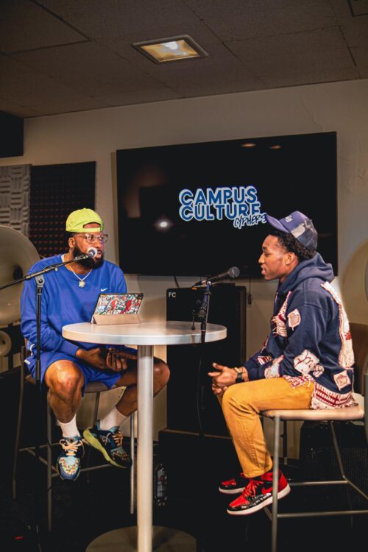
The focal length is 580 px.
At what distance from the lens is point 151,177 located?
450 cm

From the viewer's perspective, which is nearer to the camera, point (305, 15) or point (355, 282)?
point (305, 15)

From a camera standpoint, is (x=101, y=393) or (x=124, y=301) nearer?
(x=124, y=301)

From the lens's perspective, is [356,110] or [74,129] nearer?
[356,110]

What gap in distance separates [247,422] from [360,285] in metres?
1.78

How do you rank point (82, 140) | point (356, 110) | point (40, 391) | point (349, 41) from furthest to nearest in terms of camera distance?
point (82, 140)
point (356, 110)
point (349, 41)
point (40, 391)

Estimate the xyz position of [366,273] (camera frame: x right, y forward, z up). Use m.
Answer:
(1.09, 3.43, 0.02)

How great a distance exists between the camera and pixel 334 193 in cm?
392

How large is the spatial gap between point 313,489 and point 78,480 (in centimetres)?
146

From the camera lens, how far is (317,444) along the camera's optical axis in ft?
10.9

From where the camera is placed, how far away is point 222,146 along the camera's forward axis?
167 inches

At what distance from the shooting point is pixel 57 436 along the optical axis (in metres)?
4.55

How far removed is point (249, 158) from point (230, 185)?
234mm

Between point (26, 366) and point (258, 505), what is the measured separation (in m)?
1.85

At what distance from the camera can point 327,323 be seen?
263 cm

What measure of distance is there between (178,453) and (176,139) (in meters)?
2.36

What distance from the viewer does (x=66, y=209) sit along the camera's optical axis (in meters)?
4.91

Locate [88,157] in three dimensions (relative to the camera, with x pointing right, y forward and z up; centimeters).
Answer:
(-80, 486, 100)

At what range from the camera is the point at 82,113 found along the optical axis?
192 inches

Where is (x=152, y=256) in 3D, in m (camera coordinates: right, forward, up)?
(-0.24, 4.51, 0.15)

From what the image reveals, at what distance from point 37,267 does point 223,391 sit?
129 cm

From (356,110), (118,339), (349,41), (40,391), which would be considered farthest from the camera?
(356,110)

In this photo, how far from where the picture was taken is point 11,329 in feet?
14.2
